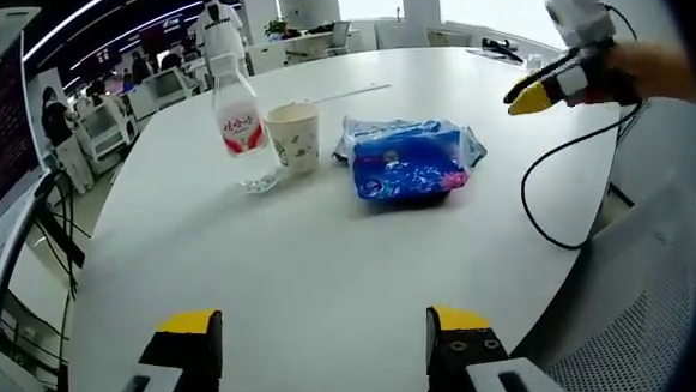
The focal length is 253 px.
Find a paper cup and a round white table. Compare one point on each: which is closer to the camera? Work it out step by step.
Paper cup: at (295, 138), depth ≈ 29.8 cm
Round white table: at (292, 299), depth ≈ 20.4 cm
Depths: 20.4 < 29.8
Closer: round white table
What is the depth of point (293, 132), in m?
0.292
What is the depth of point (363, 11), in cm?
336.8
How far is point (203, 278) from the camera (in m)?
0.229
